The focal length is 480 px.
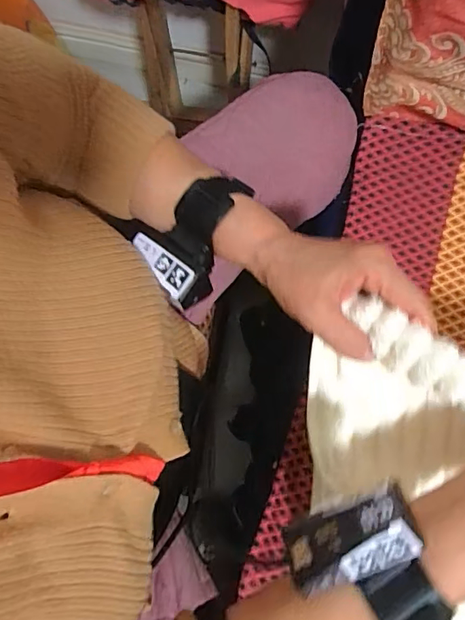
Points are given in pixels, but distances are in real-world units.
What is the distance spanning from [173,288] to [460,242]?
308mm

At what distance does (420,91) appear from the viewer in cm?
40.0

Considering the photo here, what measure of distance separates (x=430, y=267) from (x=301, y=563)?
1.052ft

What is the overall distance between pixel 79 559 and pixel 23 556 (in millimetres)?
40

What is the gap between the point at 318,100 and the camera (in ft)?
1.365

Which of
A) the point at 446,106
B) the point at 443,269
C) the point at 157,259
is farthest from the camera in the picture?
the point at 443,269

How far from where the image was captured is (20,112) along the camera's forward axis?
26.7 centimetres

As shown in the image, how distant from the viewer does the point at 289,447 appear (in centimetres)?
47.6

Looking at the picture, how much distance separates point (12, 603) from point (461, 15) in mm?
424

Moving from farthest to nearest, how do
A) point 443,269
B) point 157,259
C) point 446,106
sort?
point 443,269, point 446,106, point 157,259

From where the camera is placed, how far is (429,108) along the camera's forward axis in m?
0.415

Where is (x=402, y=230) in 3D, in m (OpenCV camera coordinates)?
(0.177, -0.088, 0.477)

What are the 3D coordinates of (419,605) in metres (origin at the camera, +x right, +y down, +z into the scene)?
(0.096, 0.144, 0.261)

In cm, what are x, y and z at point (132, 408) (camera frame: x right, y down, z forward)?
(-5.6, 5.1, 29.0)

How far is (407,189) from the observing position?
1.557 ft

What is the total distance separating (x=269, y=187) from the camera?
46.4cm

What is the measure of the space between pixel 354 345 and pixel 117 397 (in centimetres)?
14.7

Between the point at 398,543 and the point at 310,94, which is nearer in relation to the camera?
the point at 398,543

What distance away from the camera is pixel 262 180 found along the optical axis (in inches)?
18.11

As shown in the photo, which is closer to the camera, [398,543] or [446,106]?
[398,543]

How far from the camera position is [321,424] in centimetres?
34.1

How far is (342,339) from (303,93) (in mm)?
251
